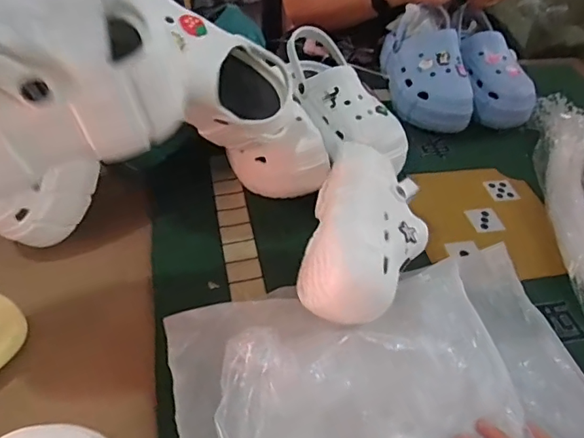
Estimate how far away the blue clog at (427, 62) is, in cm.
81.5
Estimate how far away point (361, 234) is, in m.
0.463
